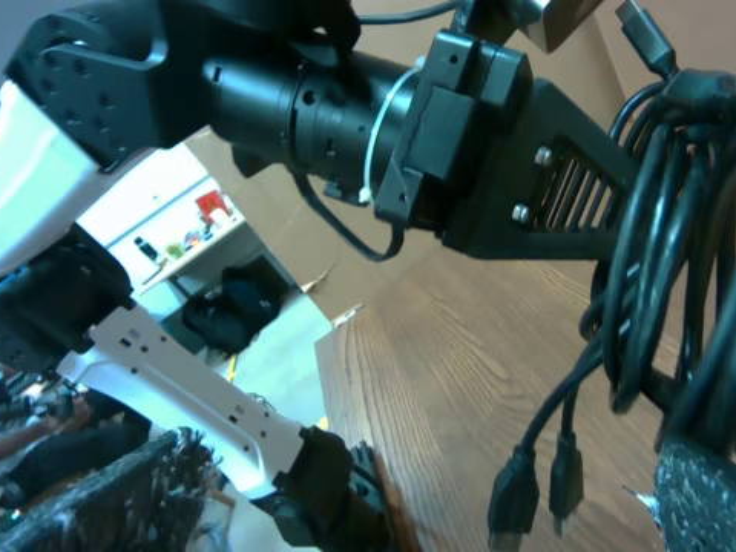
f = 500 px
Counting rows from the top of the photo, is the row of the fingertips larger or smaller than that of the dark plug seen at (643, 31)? larger
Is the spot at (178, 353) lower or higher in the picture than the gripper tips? higher
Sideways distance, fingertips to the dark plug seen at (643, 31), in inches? right by 3.1 in
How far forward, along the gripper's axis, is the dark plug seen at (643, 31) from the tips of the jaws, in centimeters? approx. 14.5 cm
